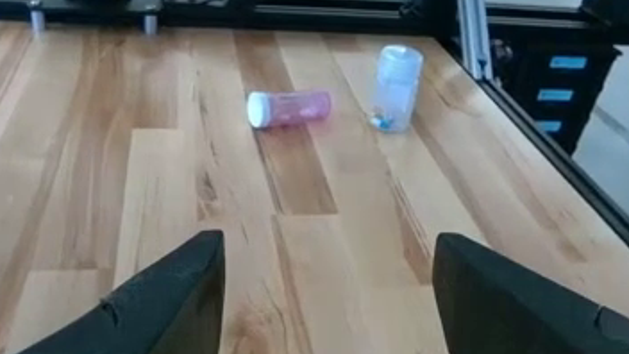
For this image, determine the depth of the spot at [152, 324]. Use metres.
Roughly 0.068 metres.
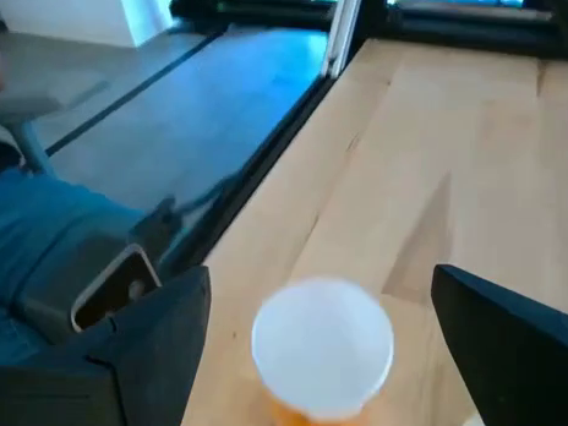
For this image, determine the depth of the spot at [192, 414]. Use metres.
Roughly 0.172 metres.
